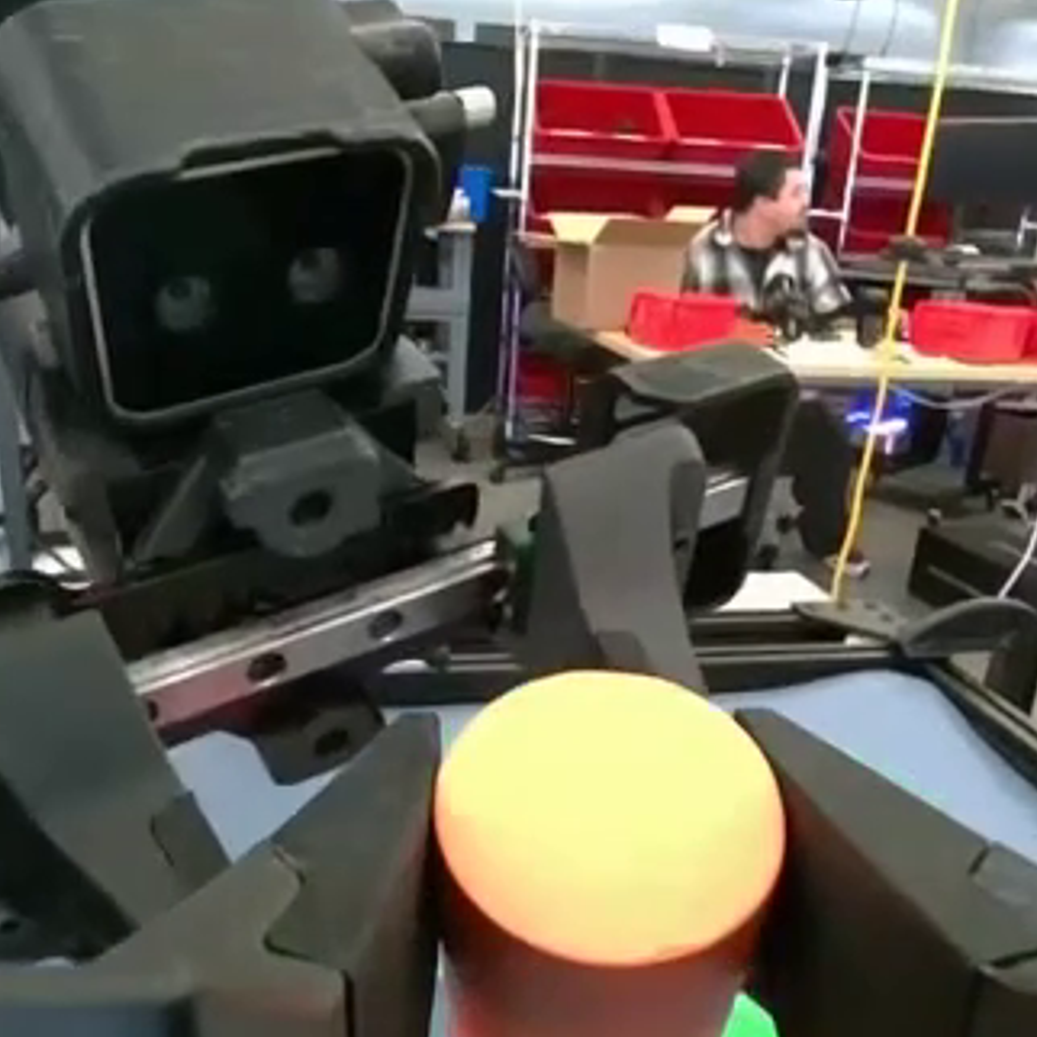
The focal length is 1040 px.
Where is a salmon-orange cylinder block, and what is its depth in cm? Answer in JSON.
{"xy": [610, 809], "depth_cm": 8.3}
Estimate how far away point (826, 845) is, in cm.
7.9
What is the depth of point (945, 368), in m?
2.393
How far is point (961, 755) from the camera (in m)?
0.515
